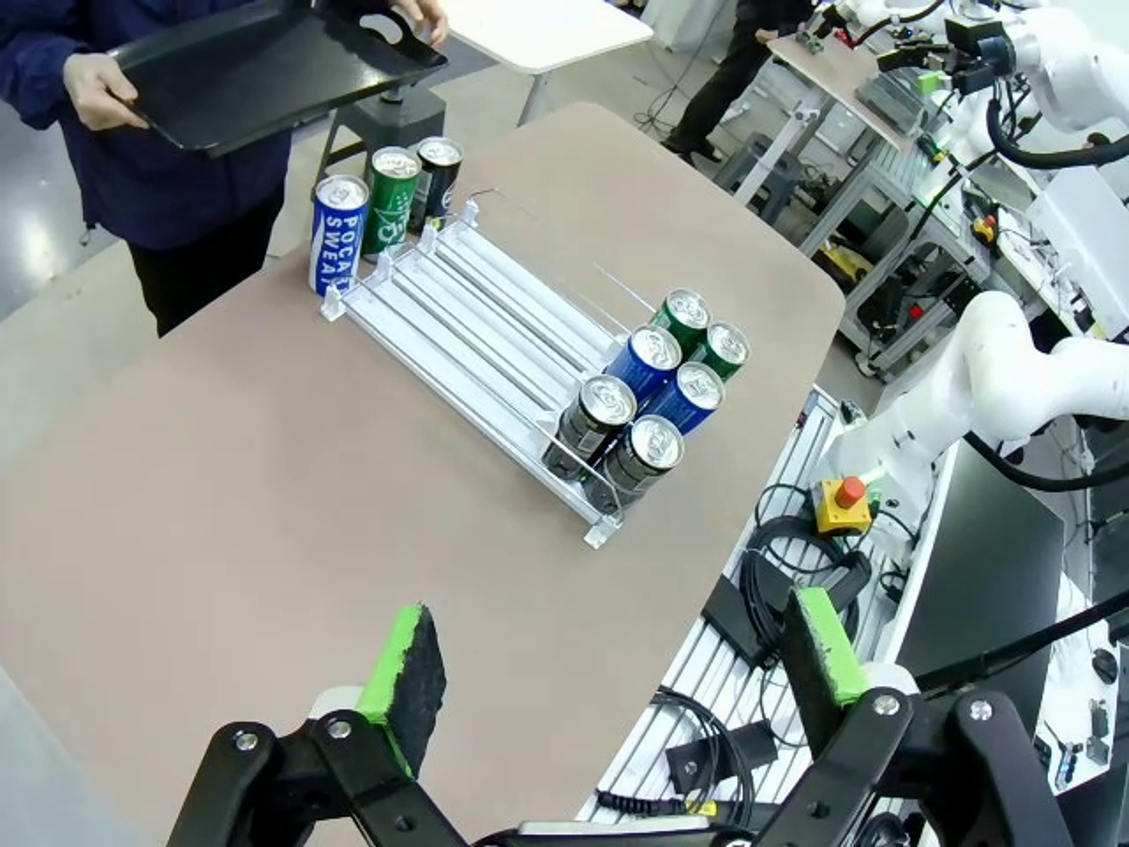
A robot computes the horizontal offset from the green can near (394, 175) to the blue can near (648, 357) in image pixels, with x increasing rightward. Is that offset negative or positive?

Positive.

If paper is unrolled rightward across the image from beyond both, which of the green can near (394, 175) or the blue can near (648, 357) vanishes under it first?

The green can.

